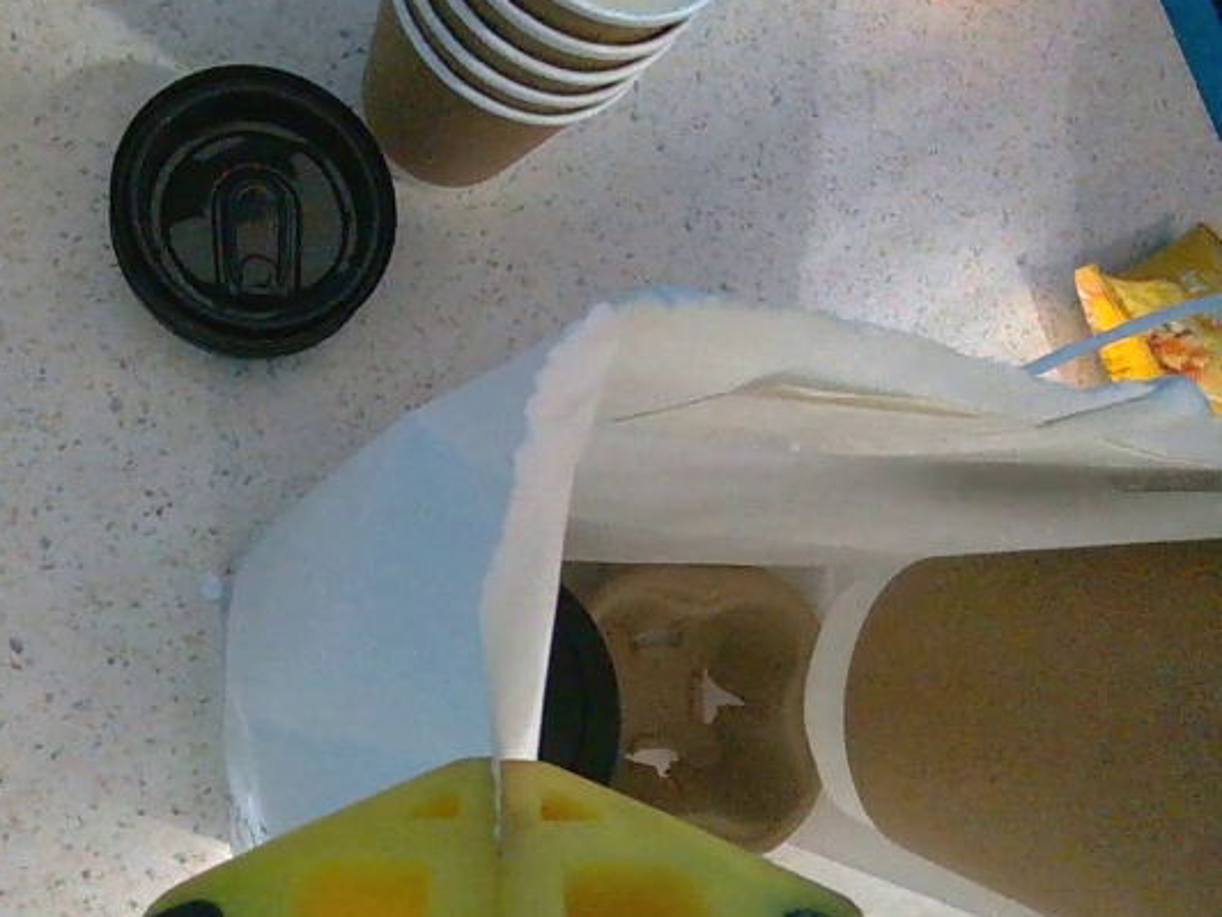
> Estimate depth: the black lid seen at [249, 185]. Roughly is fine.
~12 inches.
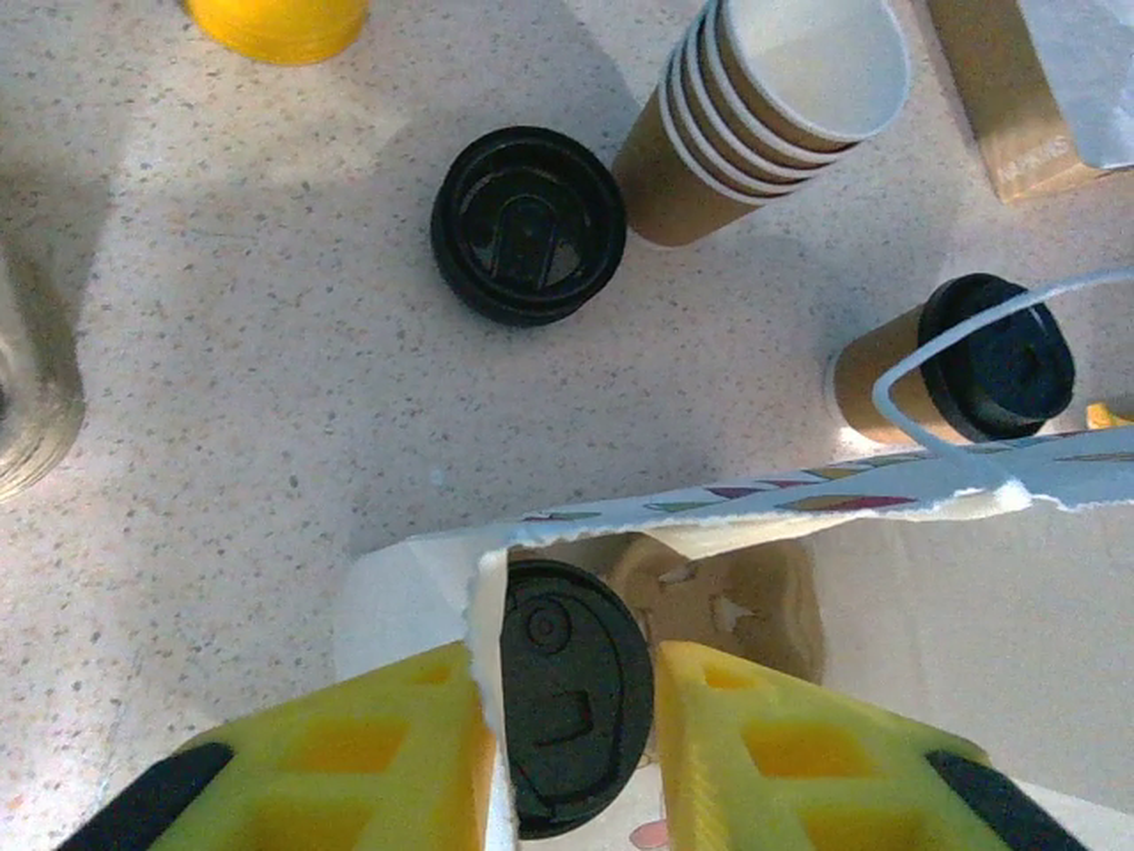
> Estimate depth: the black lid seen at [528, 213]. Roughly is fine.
~13 inches.
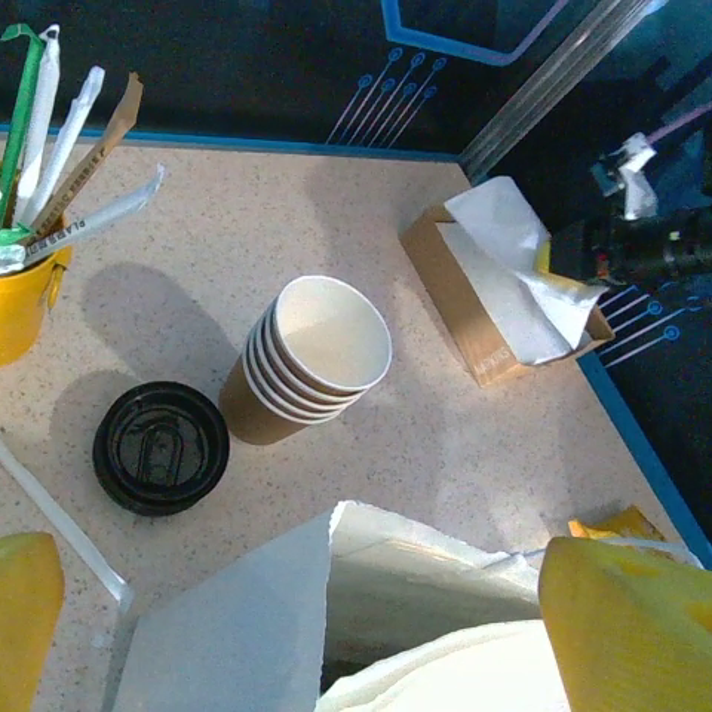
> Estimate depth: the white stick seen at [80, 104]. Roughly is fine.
~14 inches.
